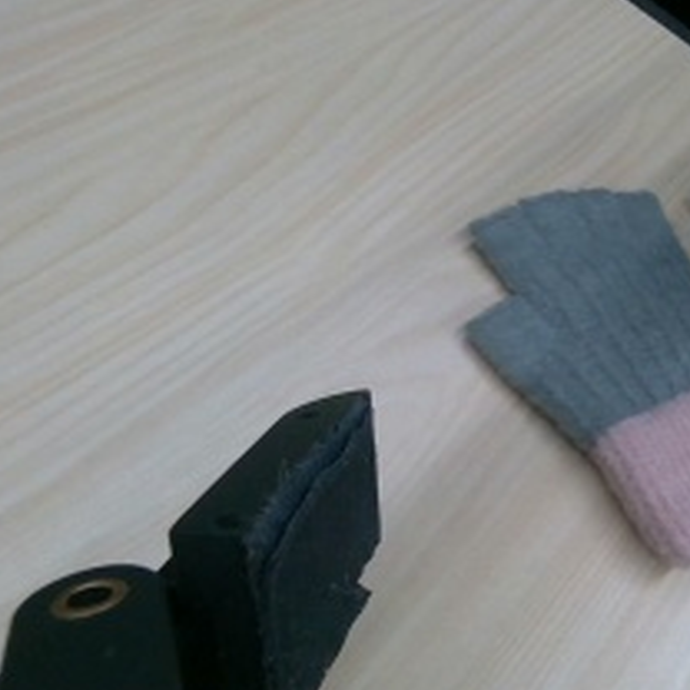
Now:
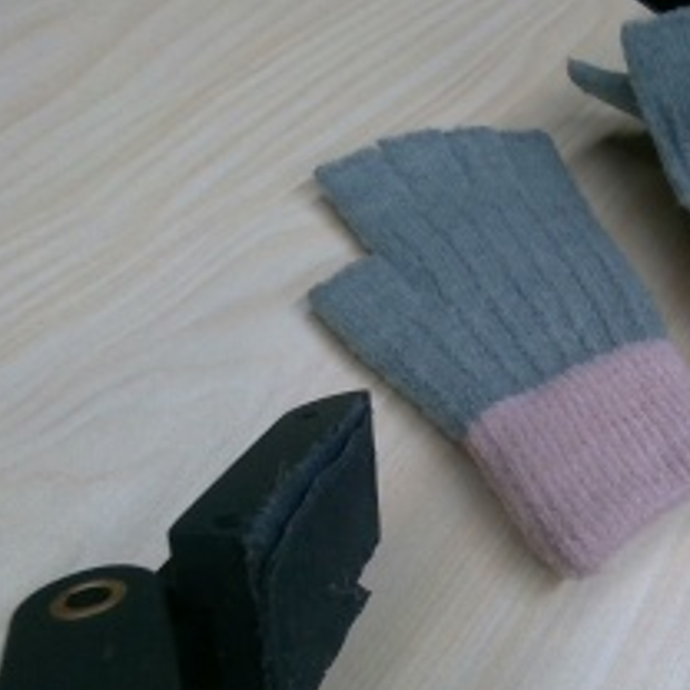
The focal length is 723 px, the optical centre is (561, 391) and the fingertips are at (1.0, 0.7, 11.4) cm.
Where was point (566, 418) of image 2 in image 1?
[676, 437]
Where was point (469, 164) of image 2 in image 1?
[591, 220]
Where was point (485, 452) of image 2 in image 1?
[612, 461]
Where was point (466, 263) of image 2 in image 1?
[591, 305]
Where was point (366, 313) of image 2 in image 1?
[512, 343]
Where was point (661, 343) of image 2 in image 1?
out of view
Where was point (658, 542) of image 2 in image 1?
out of view
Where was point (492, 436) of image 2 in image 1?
[618, 448]
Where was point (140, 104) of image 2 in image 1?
[332, 166]
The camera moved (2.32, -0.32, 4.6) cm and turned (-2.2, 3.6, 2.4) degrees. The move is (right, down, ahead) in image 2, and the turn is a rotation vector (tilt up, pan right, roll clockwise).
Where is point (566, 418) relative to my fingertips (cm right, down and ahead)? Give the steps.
Match in image 1: (676, 437)
Lens distortion: small
Without the rotation = (676, 437) rotated by (2.2, -3.6, -2.4) degrees = (631, 405)
Parallax in x = 631 - 566 = 65 px
Pixels from centre = 631 - 561 = 70 px
Depth = (focal length * move right - pixels from centre * move ahead) / parallax = (723 * 2.32 - 70 * 4.6) / 65 = (1677.36 - 322) / 65 = 1355.36 / 65 = 20.9 cm
Right of the camera = (x - centre x) * depth / focal length = (566 - 561) * 20.9 / 723 = 0.1 cm
Down from the camera = (y - centre y) * depth / focal length = (418 - 391) * 20.9 / 723 = 0.8 cm
Offset = (right, down, depth) - fingertips = (0.1, 0.8, 20.9) - (1.0, 0.7, 11.4) = (-0.9, 0.1, 9.5) cm
Would closing now pinch that exact spot? no
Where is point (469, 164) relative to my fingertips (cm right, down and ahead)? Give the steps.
Match in image 1: (591, 220)
Lens distortion: small
Without the rotation = (591, 220) rotated by (2.2, -3.6, -2.4) degrees = (538, 190)
Parallax in x = 538 - 469 = 69 px
Pixels from centre = 538 - 561 = -23 px
Depth = (focal length * move right - pixels from centre * move ahead) / parallax = (723 * 2.32 - (-23) * 4.6) / 69 = (1677.36 - (-105.8)) / 69 = 1783.16 / 69 = 25.8 cm
Right of the camera = (x - centre x) * depth / focal length = (469 - 561) * 25.8 / 723 = -3.3 cm
Down from the camera = (y - centre y) * depth / focal length = (164 - 391) * 25.8 / 723 = -8.1 cm
Offset = (right, down, depth) - fingertips = (-3.3, -8.1, 25.8) - (1.0, 0.7, 11.4) = (-4.3, -8.8, 14.4) cm
Would closing now pinch that exact spot? no
